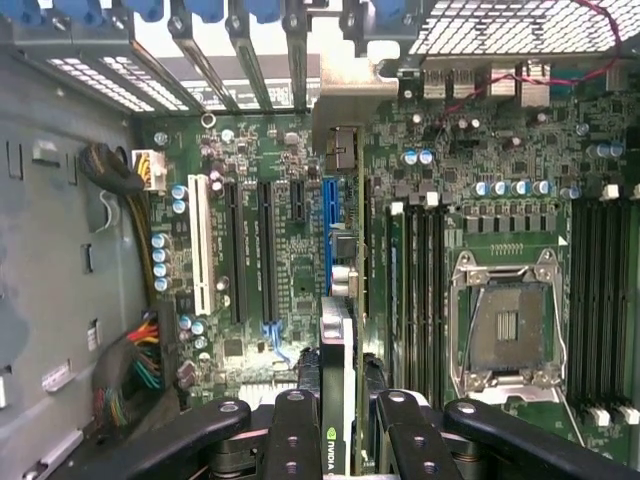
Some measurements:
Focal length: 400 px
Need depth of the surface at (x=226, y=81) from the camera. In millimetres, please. 192 millimetres
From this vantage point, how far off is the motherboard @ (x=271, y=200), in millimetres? 246 millimetres
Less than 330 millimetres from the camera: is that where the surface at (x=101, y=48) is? Yes
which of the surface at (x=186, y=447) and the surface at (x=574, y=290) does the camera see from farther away The surface at (x=574, y=290)
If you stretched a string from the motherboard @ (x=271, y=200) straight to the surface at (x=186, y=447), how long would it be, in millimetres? 177 millimetres
